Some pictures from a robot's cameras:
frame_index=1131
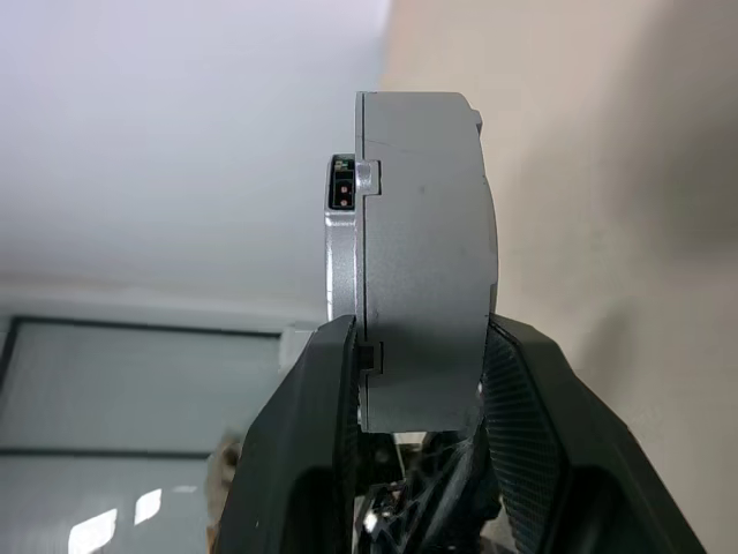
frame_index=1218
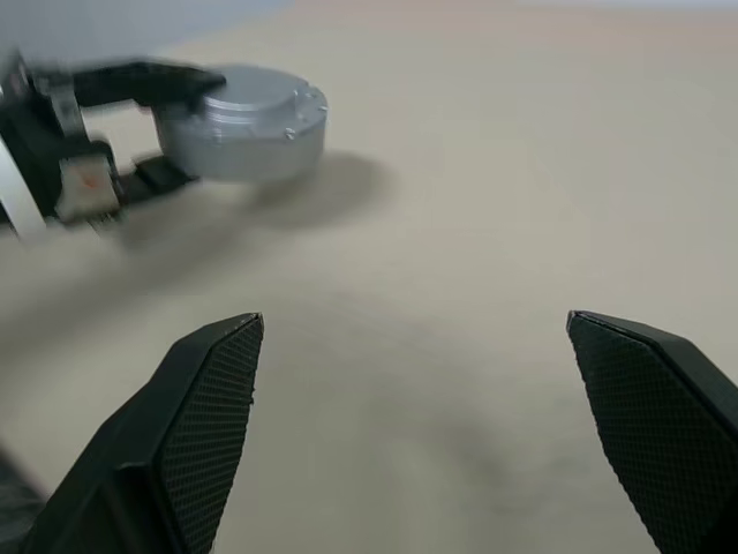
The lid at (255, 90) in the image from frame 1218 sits 232 millimeters from the camera.
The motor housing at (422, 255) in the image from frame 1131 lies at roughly 90 millimeters from the camera.
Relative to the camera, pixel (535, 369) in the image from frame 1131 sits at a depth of 72 millimeters.
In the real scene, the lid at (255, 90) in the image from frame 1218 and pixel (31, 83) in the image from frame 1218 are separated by 95 millimeters, point to point.
